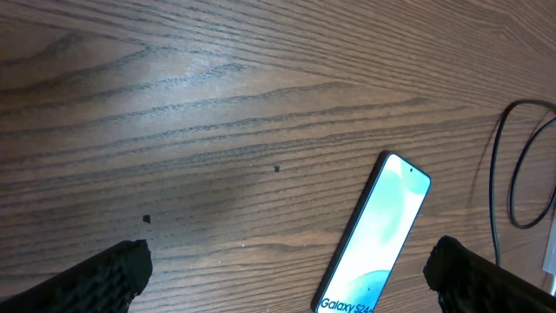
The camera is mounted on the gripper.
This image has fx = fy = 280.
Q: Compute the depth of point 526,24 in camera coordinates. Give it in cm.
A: I'd say 32.6 cm.
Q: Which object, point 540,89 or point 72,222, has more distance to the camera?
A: Point 540,89, by depth.
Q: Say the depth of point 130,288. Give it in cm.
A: It's 8.5 cm away.
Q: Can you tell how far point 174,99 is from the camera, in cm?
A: 16.2 cm or so.
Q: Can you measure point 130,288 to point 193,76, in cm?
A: Roughly 11.8 cm.
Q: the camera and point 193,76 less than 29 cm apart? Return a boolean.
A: True
